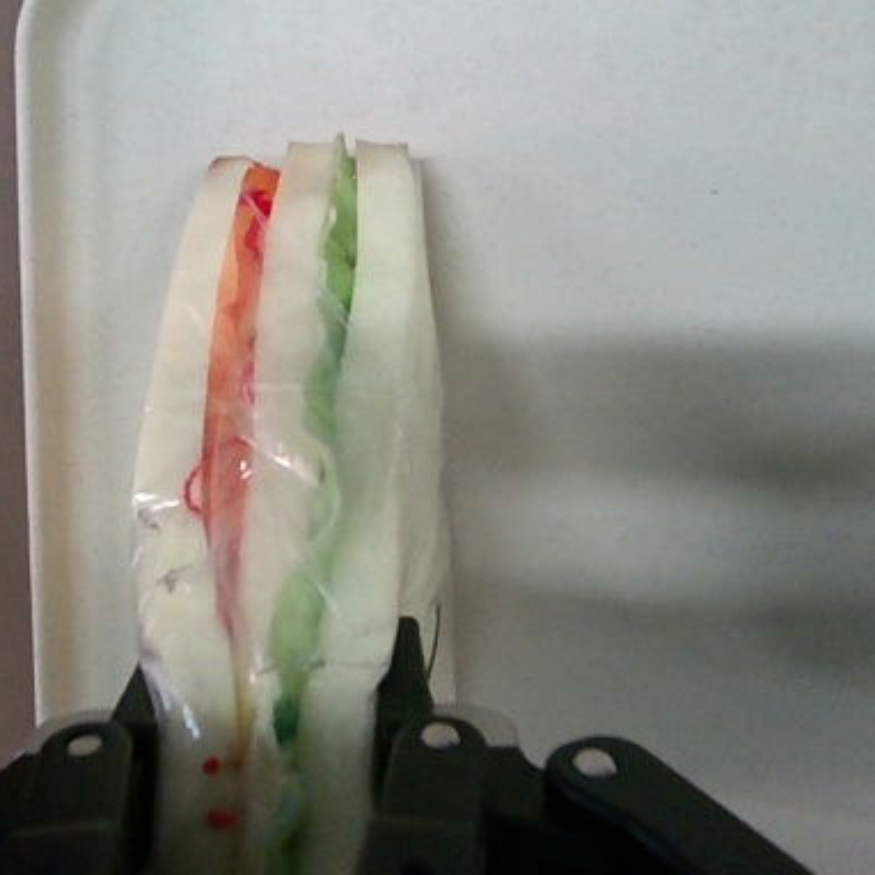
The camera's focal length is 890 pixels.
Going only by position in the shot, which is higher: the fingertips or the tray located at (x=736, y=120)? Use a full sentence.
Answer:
The tray located at (x=736, y=120) is higher in the shot.
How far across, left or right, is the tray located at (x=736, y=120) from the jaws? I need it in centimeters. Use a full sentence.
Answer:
To line the gripper up with the tray located at (x=736, y=120), it needs to move 9.3 centimeters to the right.
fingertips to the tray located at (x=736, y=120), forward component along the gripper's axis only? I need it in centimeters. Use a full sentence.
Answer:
Depth-wise, along the approach, the tray located at (x=736, y=120) lies in front of the fingers by 3.3 centimeters.
